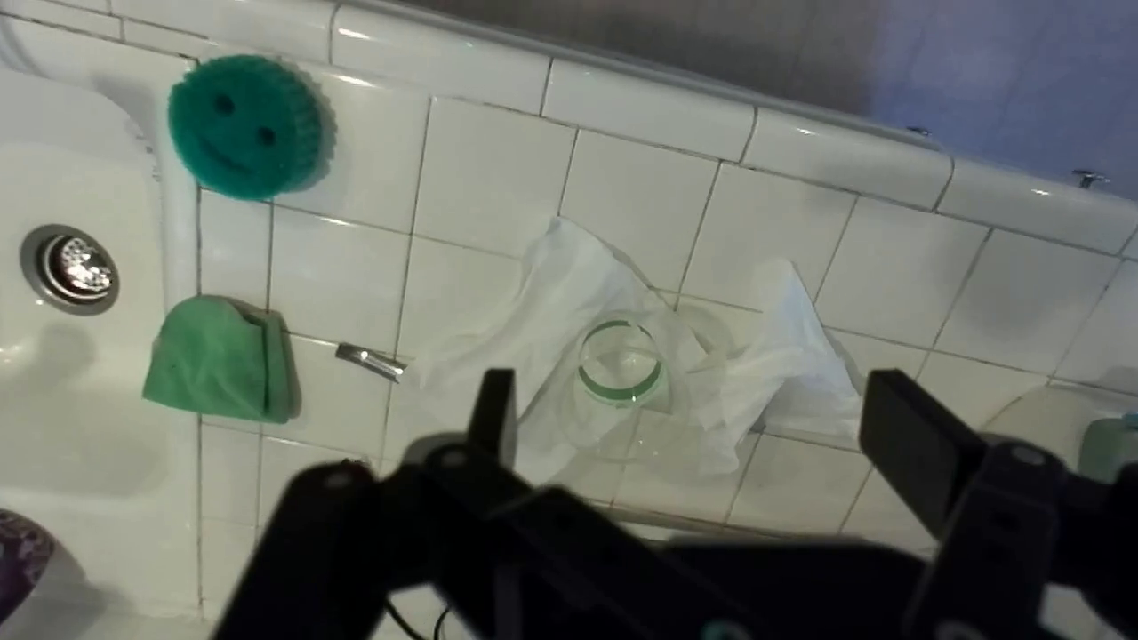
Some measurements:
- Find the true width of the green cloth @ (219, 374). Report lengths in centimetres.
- Around 11.9 cm, I'd say.
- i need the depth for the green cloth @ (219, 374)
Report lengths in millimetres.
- The depth is 552 mm.
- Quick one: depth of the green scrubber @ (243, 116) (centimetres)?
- It's about 45.5 cm away.
